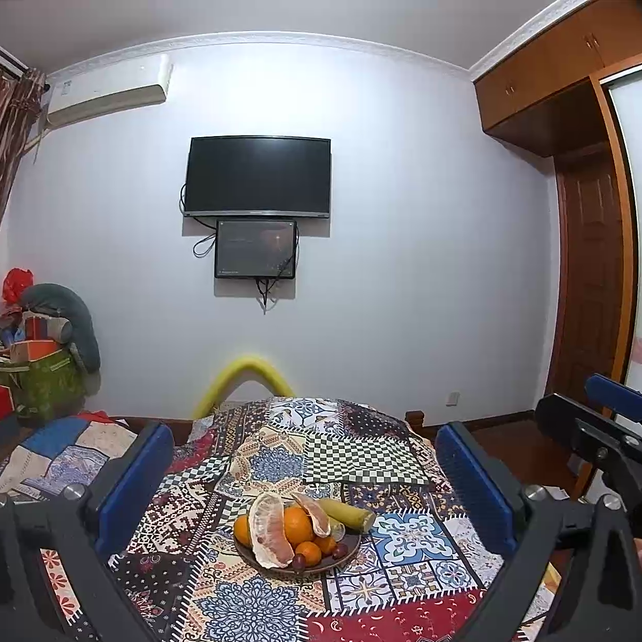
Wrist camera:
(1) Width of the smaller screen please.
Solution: about 0.40 m
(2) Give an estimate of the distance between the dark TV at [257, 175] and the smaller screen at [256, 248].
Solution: about 0.38 m
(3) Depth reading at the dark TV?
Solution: about 1.43 m
